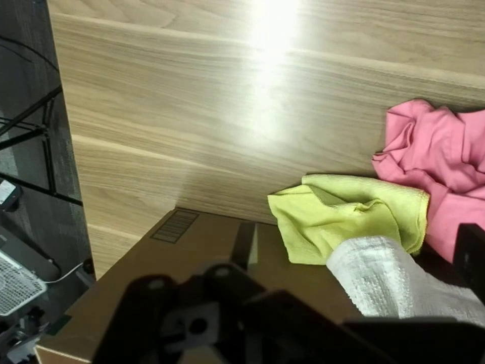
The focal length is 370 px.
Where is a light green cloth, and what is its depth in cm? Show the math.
Position in the image: (340, 208)
Edges: (277, 219), (426, 219)
Size in pixels = 426 − 277 = 149 px
Actual size ≈ 18.9 cm
Distance from the camera = focal length × actual size / size in pixels = 370 × 18.9 / 149 = 46.9 cm
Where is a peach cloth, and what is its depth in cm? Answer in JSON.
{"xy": [452, 155], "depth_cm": 41.7}
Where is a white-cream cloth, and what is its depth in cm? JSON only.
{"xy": [392, 289], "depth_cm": 36.1}
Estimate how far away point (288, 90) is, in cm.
45.4
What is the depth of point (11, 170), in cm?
167.4
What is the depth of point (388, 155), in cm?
44.0
